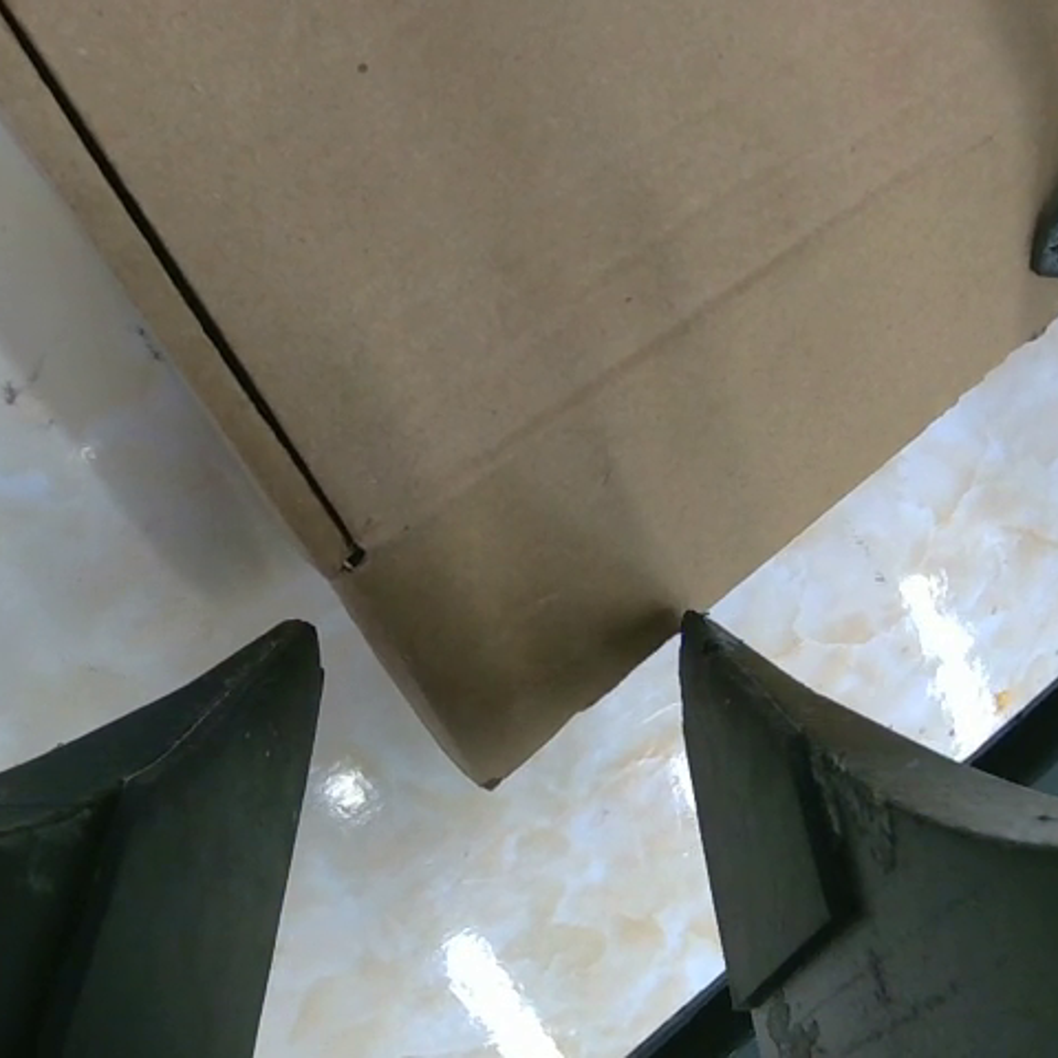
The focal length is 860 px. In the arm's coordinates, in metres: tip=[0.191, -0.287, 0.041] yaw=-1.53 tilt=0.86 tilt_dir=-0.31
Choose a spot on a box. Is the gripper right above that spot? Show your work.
Box: at (611, 287)
Where the gripper would land: (495, 641)
Error right in the image ≈ 0.007 m
Error up in the image ≈ 0.055 m
Image right, in the arm's axes = (cos(yaw), sin(yaw)) = (cos(-1.53), sin(-1.53)) = (0.041, -0.999)
Image up, in the arm's axes = (-sin(yaw), cos(yaw)) = (0.999, 0.041)
Move = error right × image right + error up × image up = 0.007 × (0.041, -0.999) + 0.055 × (0.999, 0.041) = (0.055, -0.005) m
Goal = tip + move = (0.191, -0.287) + (0.055, -0.005) = (0.246, -0.292) m
Length of the move = √(0.055² + (-0.005)²) = 0.055 m
Lined up (within 0.02 m)? 0.055 ≥ 0.02, so no
